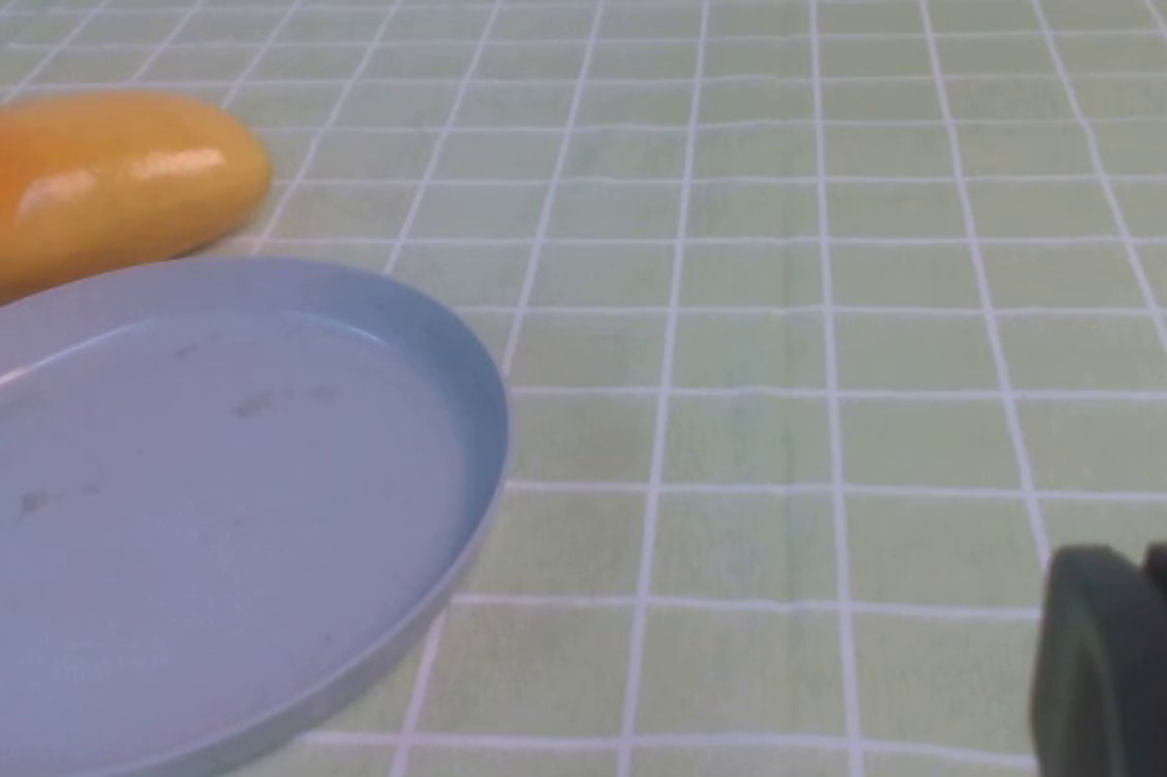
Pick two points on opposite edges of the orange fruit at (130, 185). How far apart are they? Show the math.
Real size ≈ 6.1 cm
Edges: (120, 93), (139, 262)
Size in pixels = sqrt((139 - 120)^2 + (262 - 93)^2) = 170 px
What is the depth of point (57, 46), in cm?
59.6
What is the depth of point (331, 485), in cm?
34.8
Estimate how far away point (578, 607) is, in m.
0.32
